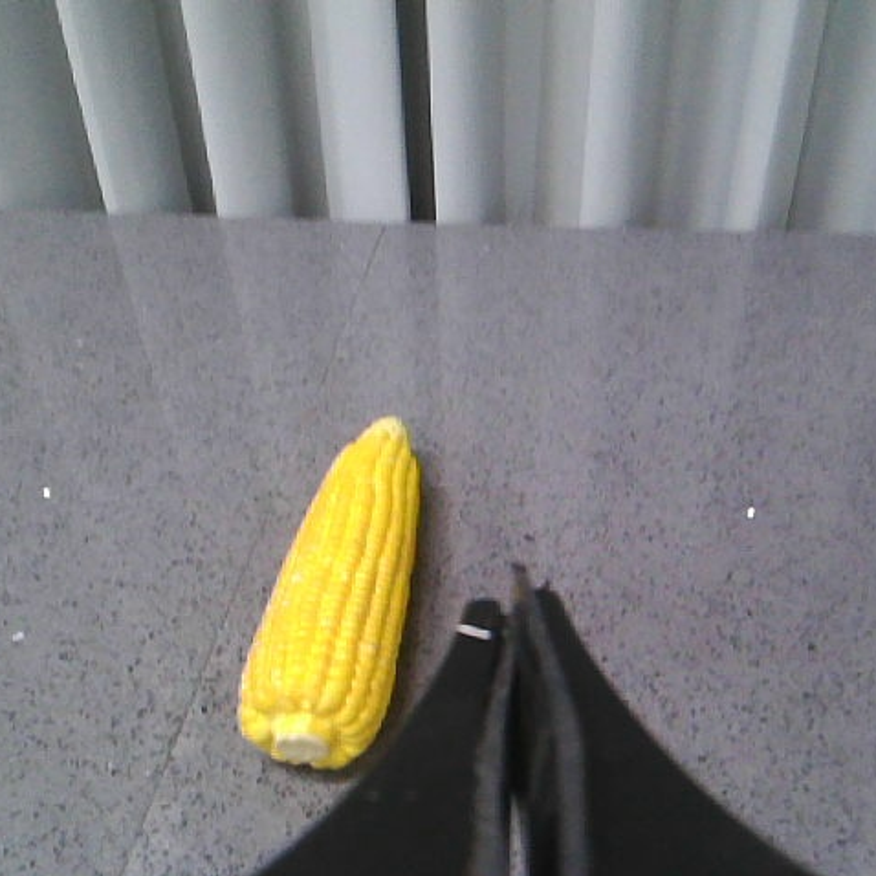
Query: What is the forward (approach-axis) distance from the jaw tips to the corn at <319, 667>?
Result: The corn at <319, 667>: 0.150 m.
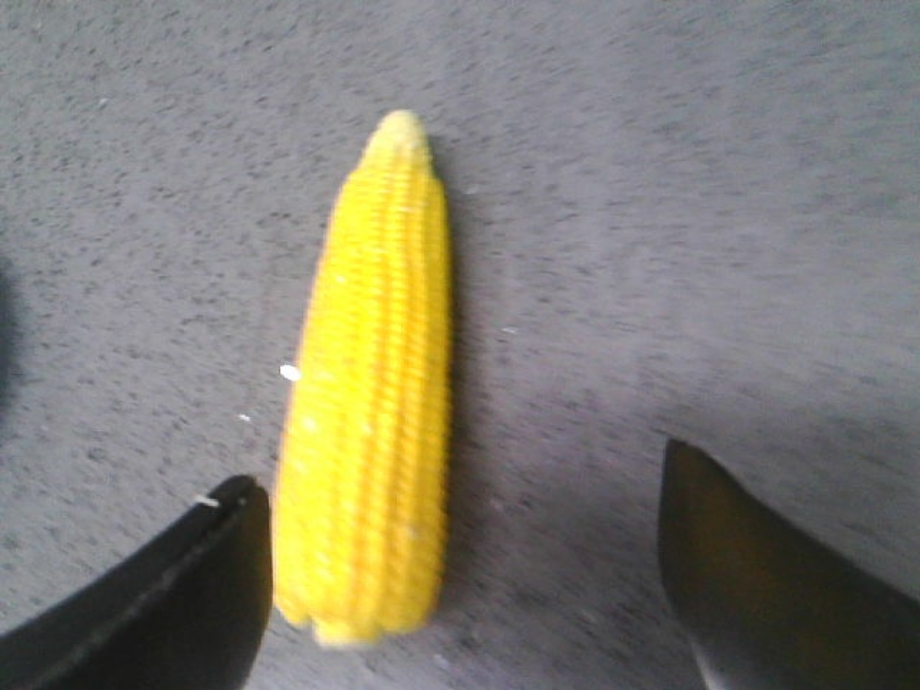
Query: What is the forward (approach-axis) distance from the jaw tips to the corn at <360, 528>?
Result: The corn at <360, 528>: 0.069 m.
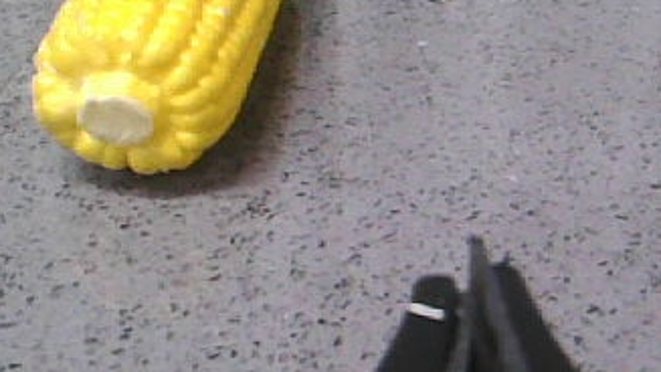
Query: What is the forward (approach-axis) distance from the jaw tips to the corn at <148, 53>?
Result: The corn at <148, 53>: 0.123 m.
